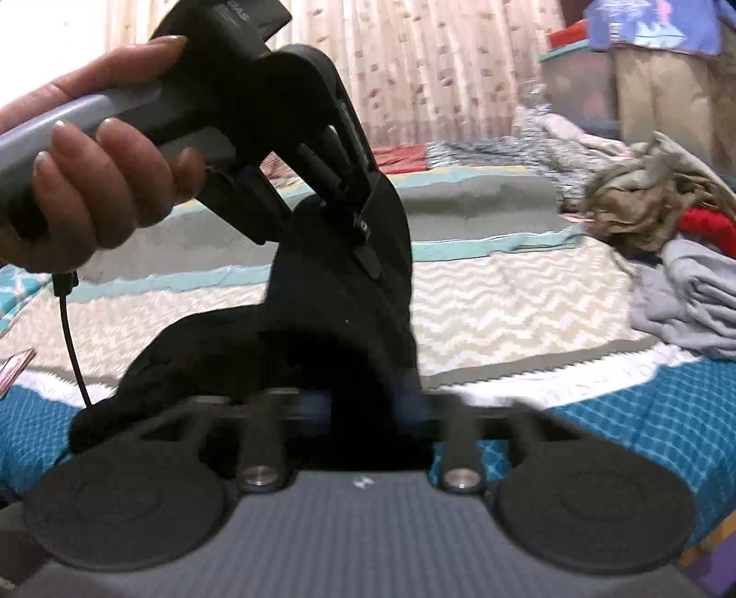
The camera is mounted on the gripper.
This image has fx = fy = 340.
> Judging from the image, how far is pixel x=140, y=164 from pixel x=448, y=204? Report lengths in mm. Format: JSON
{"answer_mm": 690}
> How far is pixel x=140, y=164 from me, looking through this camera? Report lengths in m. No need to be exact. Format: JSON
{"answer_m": 0.10}
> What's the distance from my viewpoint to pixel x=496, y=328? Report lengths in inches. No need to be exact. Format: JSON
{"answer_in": 13}
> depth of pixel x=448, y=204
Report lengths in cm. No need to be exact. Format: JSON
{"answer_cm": 71}
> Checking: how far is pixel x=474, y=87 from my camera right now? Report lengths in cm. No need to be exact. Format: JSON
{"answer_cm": 126}
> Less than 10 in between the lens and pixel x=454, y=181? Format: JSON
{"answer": false}
